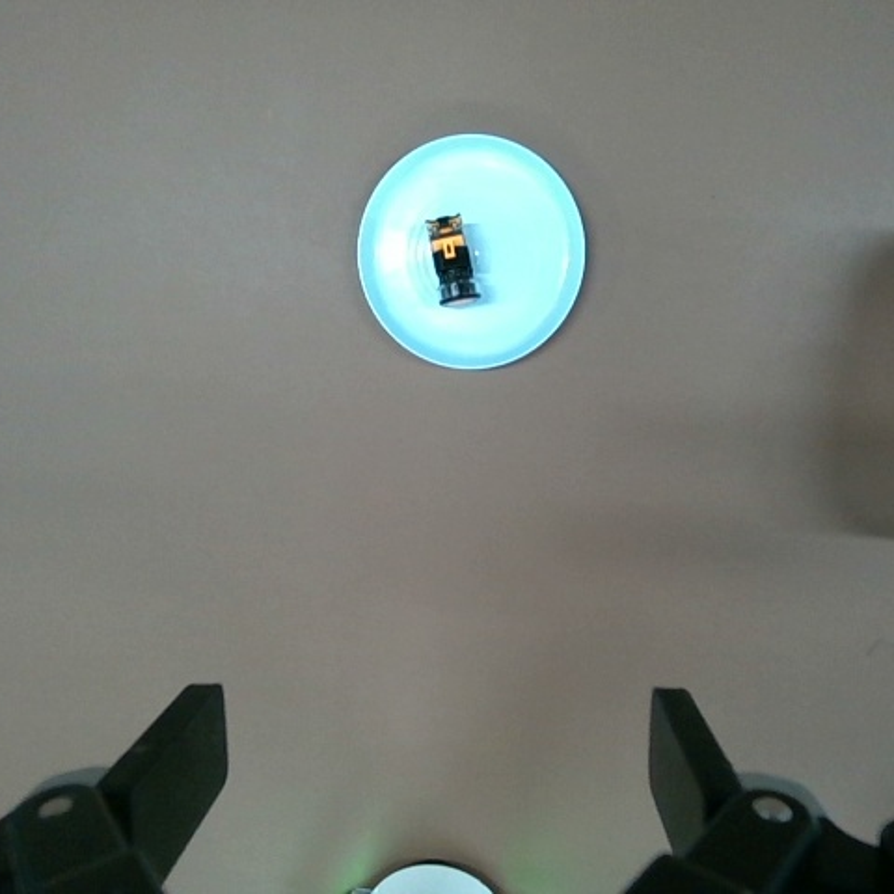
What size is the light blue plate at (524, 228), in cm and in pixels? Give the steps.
Actual size ≈ 18.5 cm
Edges: (471, 135), (471, 367)
Size in the image = 367 - 135 = 232 px
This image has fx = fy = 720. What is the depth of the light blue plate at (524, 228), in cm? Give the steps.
Distance from the camera = focal length · actual size / size in the image = 720 · 18.5 / 232 = 57.4 cm
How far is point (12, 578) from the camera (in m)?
0.681
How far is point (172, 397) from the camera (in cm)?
63.9
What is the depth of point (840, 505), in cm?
62.4
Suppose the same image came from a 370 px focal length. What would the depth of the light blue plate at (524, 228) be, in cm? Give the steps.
Distance from the camera = focal length · actual size / size in the image = 370 · 18.5 / 232 = 29.5 cm
